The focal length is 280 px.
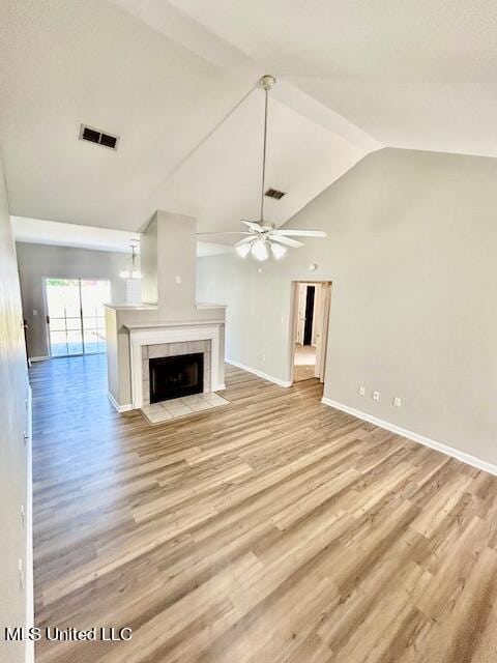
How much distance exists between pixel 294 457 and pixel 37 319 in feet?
24.5

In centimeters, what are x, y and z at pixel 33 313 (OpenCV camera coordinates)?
(-558, -47, 723)

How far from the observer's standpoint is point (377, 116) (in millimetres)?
2461

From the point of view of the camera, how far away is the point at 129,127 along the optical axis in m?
2.71

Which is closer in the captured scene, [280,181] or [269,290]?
[280,181]

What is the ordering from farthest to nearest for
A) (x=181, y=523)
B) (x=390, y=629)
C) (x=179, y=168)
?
(x=179, y=168), (x=181, y=523), (x=390, y=629)

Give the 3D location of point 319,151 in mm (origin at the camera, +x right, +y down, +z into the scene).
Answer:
(971, -2460, 3816)

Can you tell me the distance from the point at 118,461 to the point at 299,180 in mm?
4589

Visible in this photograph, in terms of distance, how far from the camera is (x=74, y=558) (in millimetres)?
2045

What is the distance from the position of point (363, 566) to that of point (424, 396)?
2428mm

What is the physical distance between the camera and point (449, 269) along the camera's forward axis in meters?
3.43

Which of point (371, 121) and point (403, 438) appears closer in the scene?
point (371, 121)

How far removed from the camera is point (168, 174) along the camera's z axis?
11.7 ft

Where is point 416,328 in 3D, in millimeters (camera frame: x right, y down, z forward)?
(2278, -35, 3773)

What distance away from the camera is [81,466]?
10.1ft

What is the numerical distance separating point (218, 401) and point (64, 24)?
4.60 m

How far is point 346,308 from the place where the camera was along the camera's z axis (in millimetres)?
4633

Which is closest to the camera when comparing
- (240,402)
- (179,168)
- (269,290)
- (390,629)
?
(390,629)

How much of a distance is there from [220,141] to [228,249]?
3.62 m

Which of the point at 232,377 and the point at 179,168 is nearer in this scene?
the point at 179,168

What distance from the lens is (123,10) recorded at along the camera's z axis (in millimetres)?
1826

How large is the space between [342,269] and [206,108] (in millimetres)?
2986

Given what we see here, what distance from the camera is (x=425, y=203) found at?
3592mm
